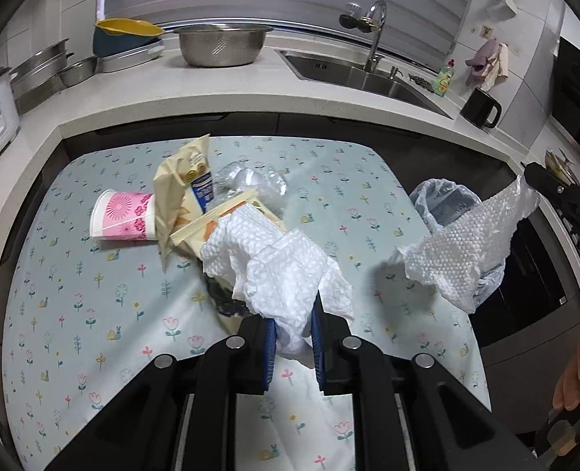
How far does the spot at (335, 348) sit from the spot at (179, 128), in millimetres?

Looks like 470 millimetres.

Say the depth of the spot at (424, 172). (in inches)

Its depth is about 26.9 inches.

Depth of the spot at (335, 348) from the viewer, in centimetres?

Its depth is about 7.8 centimetres.

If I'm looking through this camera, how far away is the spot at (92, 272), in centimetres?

Its depth is about 21.5 centimetres.

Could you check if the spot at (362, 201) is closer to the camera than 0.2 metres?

no

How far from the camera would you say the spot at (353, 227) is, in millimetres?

Close to 315 millimetres.

